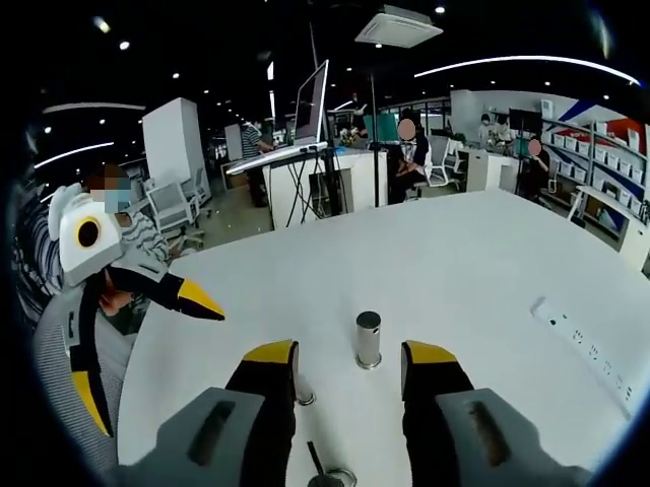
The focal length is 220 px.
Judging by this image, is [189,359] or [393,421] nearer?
[393,421]

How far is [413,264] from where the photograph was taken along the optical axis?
0.33 meters

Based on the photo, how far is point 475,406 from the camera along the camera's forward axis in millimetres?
43

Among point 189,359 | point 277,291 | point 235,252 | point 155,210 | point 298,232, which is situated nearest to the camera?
point 189,359

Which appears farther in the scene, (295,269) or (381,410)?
(295,269)

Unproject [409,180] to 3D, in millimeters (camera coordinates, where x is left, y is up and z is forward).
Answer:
(-759, 733, 2126)

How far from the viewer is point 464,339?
7.61 inches

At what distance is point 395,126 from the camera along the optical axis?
4.783ft

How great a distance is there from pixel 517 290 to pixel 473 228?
21.5cm

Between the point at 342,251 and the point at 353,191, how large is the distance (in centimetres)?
169.3

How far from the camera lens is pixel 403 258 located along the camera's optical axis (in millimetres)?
347

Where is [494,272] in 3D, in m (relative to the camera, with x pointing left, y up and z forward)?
(-0.252, -0.038, 0.281)

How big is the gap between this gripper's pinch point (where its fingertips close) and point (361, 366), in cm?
8.3

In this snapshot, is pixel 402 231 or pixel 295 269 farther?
pixel 402 231

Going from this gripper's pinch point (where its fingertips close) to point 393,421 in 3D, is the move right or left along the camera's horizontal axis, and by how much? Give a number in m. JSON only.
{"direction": "right", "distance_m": 0.042}

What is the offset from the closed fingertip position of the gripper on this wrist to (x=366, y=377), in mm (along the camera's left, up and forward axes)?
(-22, -61, 50)

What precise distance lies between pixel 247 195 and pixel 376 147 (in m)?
3.44

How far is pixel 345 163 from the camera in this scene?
185.0cm

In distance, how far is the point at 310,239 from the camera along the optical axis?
43.3cm

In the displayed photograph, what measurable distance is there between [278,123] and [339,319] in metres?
5.07

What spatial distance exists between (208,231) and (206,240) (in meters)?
0.36

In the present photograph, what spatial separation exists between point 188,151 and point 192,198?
5.439 feet

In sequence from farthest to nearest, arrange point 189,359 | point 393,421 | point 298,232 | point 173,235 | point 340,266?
point 173,235
point 298,232
point 340,266
point 189,359
point 393,421

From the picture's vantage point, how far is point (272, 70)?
309.4cm

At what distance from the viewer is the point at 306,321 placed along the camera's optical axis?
0.812 feet

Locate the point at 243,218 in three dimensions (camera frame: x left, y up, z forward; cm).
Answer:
(140.9, 44.5, 293.6)

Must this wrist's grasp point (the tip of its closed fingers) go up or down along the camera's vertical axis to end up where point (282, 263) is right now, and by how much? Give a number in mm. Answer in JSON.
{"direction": "up", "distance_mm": 36}
